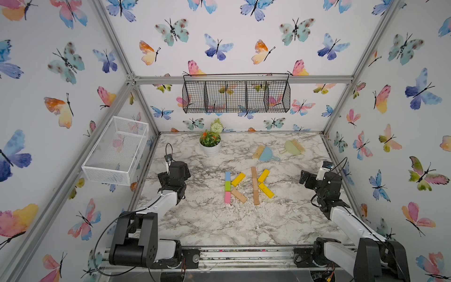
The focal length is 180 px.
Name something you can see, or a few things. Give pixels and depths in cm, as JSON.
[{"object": "white pot with plant", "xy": [210, 140], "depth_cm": 97.5}]
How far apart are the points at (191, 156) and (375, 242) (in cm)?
91.8
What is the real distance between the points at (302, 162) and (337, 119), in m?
0.380
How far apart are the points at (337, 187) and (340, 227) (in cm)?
15.0
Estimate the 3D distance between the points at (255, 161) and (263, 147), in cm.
12.2
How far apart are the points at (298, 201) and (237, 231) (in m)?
0.351
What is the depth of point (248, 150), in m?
1.138
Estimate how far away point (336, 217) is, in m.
0.591
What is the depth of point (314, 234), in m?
0.822
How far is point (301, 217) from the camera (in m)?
0.871
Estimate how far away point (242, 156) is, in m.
1.109
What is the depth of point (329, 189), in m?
0.665
